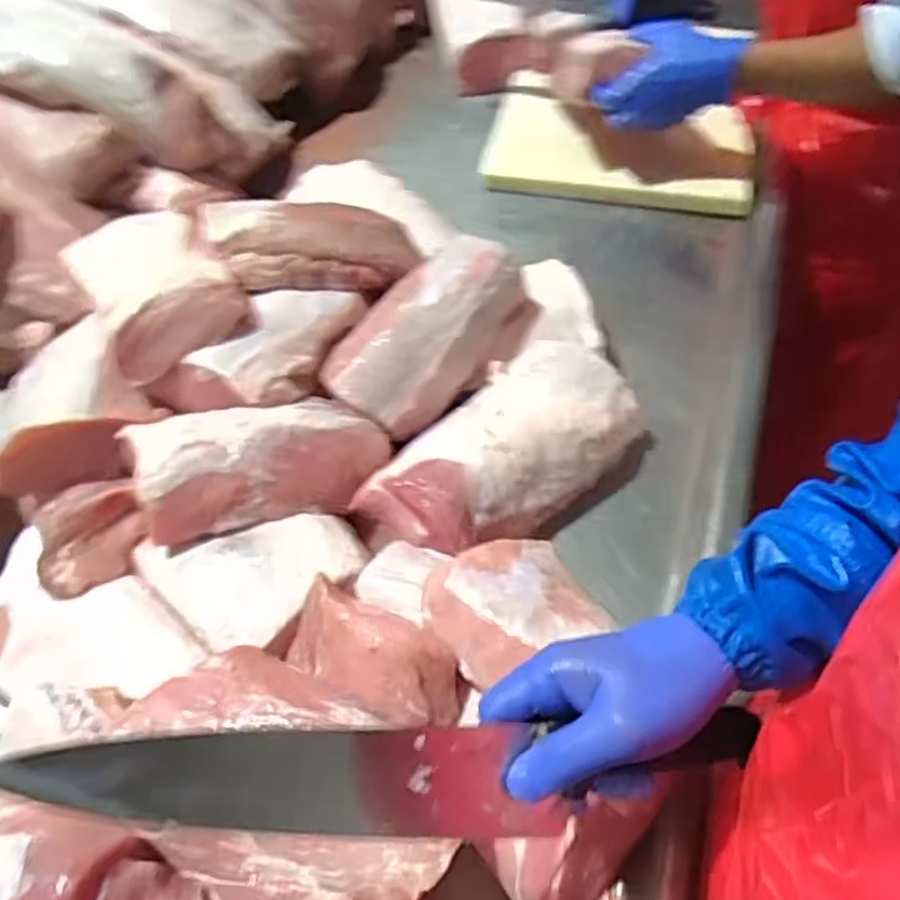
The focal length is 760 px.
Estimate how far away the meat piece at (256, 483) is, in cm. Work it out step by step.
Opposite edges: (133, 491), (387, 438)
True size ≈ 19.9 cm
Size in pixels = √((387 − 133)² + (491 − 438)²) = 259 px
Depth = focal length × true size / size in pixels = 760 × 19.9 / 259 = 58.4 cm
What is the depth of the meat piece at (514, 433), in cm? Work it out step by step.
Opposite edges: (372, 548), (606, 358)
True size ≈ 25.1 cm
Size in pixels = √((606 − 372)² + (548 − 358)²) = 301 px
Depth = focal length × true size / size in pixels = 760 × 25.1 / 301 = 63.4 cm
